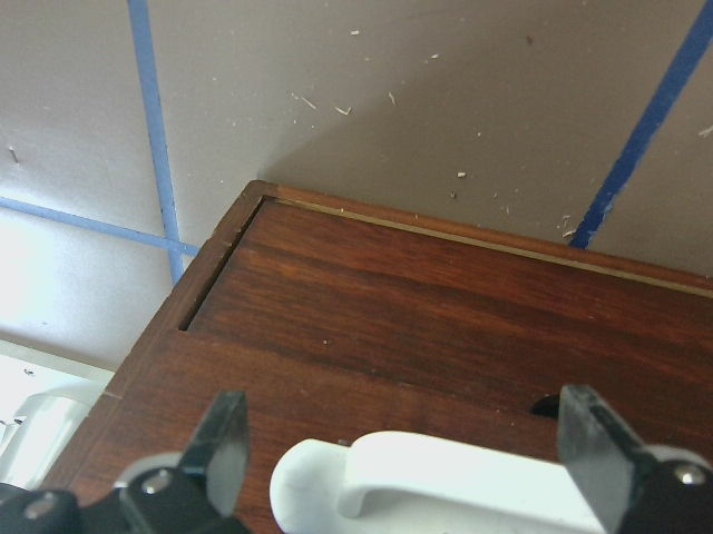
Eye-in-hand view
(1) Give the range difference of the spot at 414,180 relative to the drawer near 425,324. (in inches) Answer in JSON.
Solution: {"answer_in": 1.7}
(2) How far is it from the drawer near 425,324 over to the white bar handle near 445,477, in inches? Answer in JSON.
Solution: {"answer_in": 2.6}
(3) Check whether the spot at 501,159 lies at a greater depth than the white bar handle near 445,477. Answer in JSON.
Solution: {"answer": true}
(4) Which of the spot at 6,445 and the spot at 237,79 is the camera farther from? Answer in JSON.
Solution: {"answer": "spot at 6,445"}
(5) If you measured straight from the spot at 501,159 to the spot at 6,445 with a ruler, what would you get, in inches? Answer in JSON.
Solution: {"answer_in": 21.1}
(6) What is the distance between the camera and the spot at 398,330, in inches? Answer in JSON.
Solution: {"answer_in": 8.9}
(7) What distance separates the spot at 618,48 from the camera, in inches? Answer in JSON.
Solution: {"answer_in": 8.3}
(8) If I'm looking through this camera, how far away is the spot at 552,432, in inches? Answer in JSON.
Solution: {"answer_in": 7.5}
